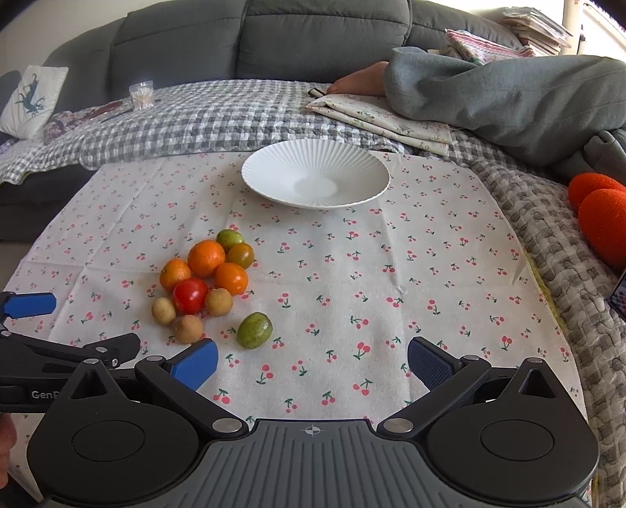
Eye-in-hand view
**Question:** Let's figure out how wide the lone green fruit at 254,330 is. [millimetres]
**Answer:** 36

**Question:** Camera-wise, the lone green fruit at 254,330 or the empty white ribbed plate at 273,164, which is closer?
**Answer:** lone green fruit

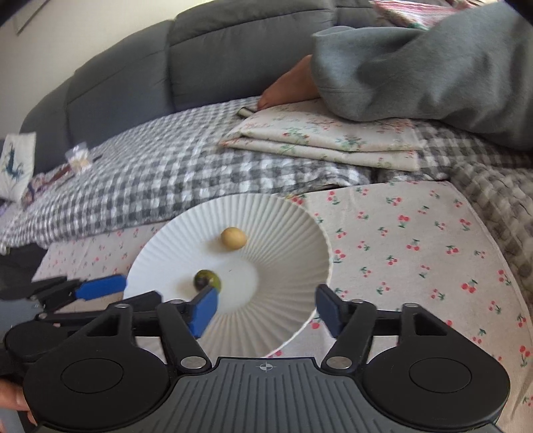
**Question:** Let's figure out how wide the small tan fruit at 234,237 is. [millimetres]
**Answer:** 30

